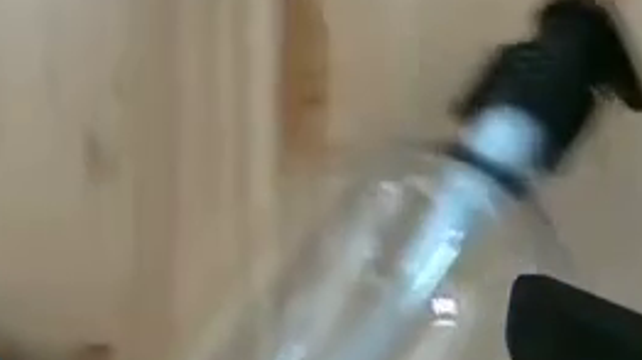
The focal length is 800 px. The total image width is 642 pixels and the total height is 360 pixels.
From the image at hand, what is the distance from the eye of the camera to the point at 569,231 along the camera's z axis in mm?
266

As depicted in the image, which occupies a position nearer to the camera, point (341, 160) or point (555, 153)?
point (555, 153)

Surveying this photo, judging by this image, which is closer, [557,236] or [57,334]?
[57,334]

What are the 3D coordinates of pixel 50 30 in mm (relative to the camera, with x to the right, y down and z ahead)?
(-75, -42, 211)

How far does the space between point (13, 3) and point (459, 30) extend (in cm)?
13.7

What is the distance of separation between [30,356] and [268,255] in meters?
0.071

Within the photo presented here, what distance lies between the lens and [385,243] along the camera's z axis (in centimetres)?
24.0

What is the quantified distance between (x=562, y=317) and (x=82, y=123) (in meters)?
0.147

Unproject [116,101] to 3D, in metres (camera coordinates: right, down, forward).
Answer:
(-0.057, -0.022, 0.215)

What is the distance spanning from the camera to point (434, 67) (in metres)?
0.256

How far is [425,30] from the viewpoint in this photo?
10.09 inches

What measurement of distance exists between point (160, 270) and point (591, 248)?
5.42 inches

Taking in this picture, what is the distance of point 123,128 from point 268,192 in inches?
1.77

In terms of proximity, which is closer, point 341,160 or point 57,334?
point 57,334

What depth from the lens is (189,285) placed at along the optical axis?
0.708 feet

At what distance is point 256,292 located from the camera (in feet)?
0.731

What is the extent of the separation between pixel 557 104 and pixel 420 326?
74mm

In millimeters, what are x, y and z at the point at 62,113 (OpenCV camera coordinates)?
(-71, -18, 209)

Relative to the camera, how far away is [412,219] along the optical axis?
24.5 cm

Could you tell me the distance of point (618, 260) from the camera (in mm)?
271

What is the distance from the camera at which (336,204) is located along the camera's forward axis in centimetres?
23.6
